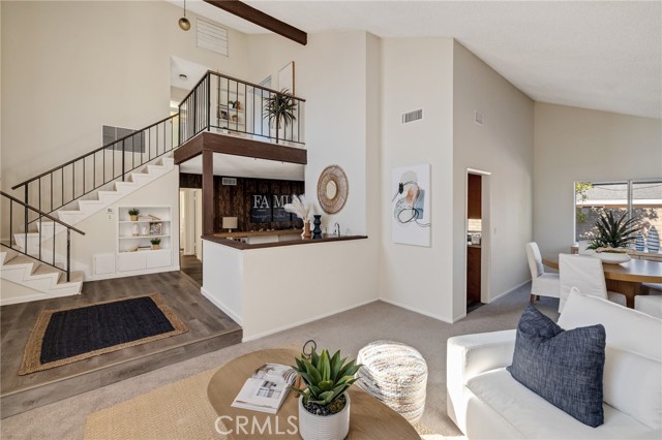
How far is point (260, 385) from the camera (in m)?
1.638
